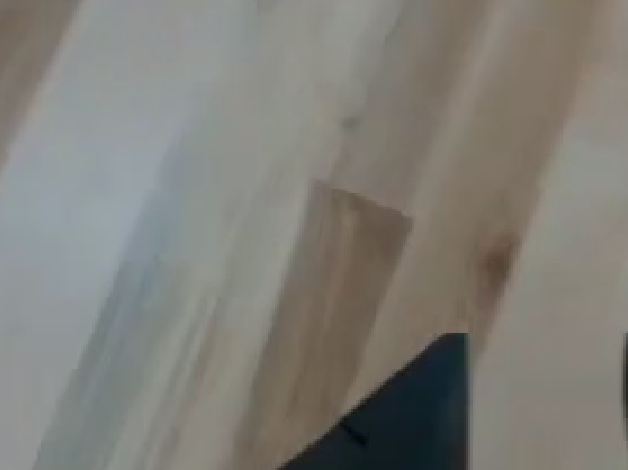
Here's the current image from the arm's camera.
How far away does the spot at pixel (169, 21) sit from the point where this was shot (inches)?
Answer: About 10.5 inches
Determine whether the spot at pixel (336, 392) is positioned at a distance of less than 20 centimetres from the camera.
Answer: No
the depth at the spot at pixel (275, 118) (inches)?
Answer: About 10.6 inches
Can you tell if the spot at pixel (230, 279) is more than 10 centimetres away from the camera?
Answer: Yes
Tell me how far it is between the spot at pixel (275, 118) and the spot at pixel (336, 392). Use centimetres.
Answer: About 10.1 centimetres
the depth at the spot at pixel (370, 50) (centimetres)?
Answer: About 27.4 centimetres
